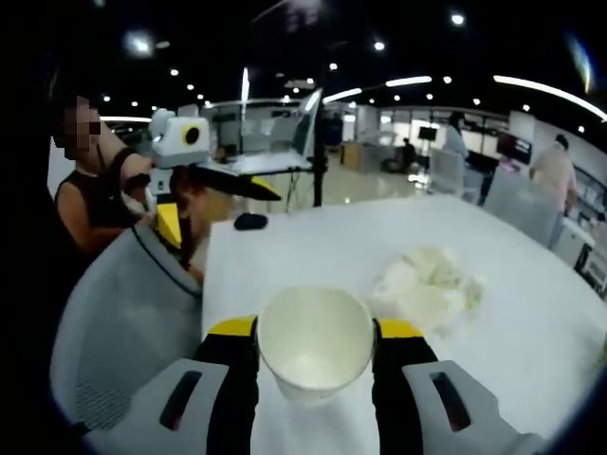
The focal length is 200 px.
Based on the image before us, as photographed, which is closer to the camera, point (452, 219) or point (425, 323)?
point (425, 323)

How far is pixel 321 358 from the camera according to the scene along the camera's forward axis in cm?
8.1

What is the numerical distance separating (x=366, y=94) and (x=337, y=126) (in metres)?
1.41

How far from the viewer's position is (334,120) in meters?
5.34

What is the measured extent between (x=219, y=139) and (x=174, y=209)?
20.962 feet

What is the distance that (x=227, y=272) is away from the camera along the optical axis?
1.212 feet

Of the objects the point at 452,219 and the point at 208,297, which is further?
the point at 452,219

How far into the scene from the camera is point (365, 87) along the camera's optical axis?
14.553 ft

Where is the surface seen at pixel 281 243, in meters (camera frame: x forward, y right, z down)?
(0.478, -0.077, 0.030)

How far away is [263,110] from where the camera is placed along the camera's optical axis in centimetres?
508.9

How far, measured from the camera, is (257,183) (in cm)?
26.5

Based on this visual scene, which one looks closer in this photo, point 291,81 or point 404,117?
point 291,81

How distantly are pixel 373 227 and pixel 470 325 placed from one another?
0.38 metres

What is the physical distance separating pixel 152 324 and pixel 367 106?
646.1 centimetres

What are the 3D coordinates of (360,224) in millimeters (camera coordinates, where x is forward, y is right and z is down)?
(579, 139, -19)

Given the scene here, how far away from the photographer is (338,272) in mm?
384

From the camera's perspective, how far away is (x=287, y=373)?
0.07 m
